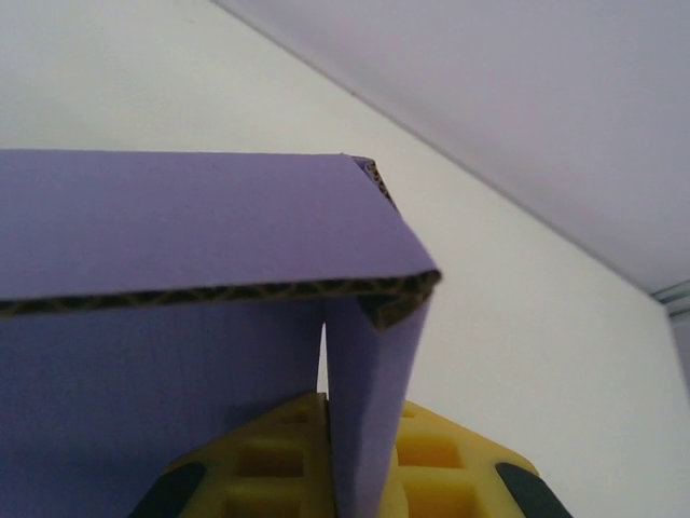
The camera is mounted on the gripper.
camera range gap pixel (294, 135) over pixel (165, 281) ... 30.7 cm
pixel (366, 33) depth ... 37.7 cm
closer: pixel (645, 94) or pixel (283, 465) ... Pixel (283, 465)
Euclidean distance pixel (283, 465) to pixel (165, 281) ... 4.7 cm
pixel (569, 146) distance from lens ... 41.7 cm
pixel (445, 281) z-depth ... 35.5 cm
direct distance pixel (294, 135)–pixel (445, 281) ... 17.5 cm
